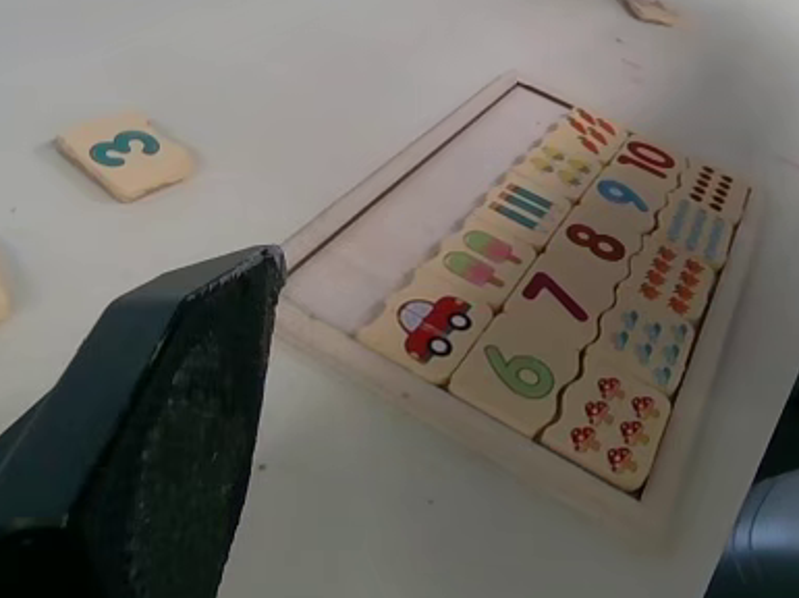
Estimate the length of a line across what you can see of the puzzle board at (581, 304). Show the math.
Actual size ≈ 12.8 cm
Edges: (354, 191), (714, 371)
Apparent size = √((714 − 354)² + (371 − 191)²) = 402 px
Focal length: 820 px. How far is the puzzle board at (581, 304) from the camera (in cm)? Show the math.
Depth = focal length × actual size / apparent size = 820 × 12.8 / 402 = 26.1 cm
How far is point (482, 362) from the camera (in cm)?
22.3
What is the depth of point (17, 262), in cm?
21.3
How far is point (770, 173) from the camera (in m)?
0.372
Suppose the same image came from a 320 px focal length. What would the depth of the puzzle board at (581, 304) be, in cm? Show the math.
Depth = focal length × actual size / apparent size = 320 × 12.8 / 402 = 10.2 cm
